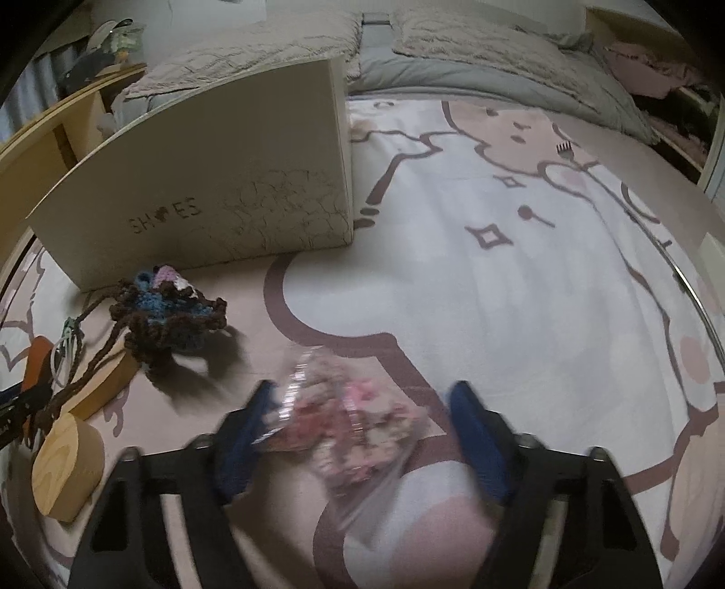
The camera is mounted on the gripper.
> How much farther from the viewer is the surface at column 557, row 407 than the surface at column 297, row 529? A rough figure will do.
2 centimeters.
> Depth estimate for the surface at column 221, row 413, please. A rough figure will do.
11 centimeters.
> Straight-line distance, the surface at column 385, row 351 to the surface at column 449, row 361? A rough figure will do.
3 centimeters.
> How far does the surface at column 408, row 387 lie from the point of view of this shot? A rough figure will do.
11 centimeters.
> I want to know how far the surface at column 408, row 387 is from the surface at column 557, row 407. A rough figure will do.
7 centimeters.
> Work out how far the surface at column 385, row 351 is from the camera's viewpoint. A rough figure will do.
12 centimeters.
